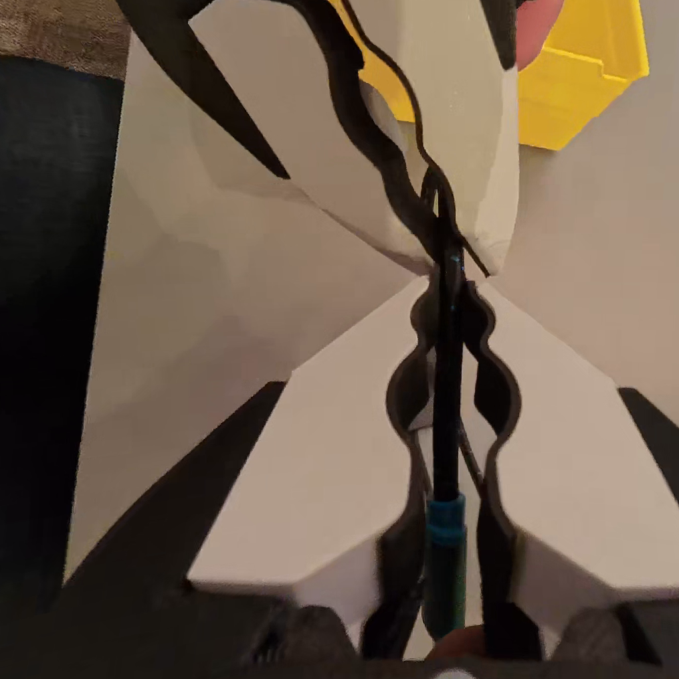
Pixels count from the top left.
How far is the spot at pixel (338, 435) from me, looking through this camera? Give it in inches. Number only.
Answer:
3.4
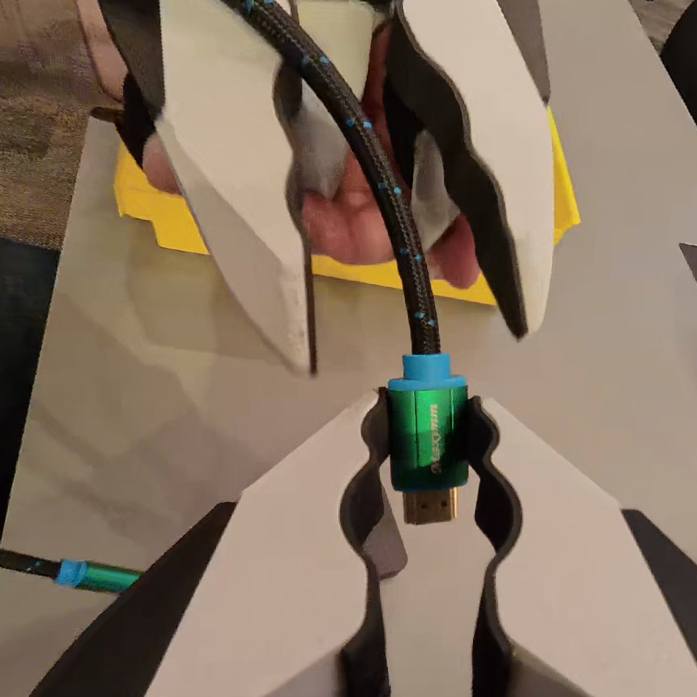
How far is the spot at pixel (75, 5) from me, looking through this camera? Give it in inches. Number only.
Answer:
10.0
